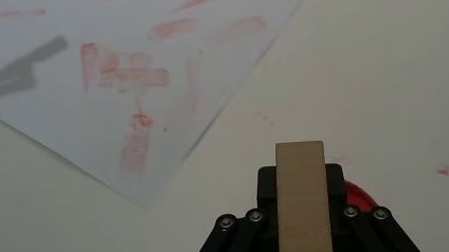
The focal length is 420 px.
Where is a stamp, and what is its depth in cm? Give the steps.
Position in the image: (304, 202)
Endpoints: (277, 204), (328, 201)
Span in pixels = sqrt((328 - 277)^2 + (204 - 201)^2) = 51 px
True span ≈ 1.7 cm
Depth = focal length * true span / span in pixels = 420 * 1.7 / 51 = 14.0 cm
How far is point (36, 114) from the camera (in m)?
0.239
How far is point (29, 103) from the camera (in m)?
0.243
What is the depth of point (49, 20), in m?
0.280
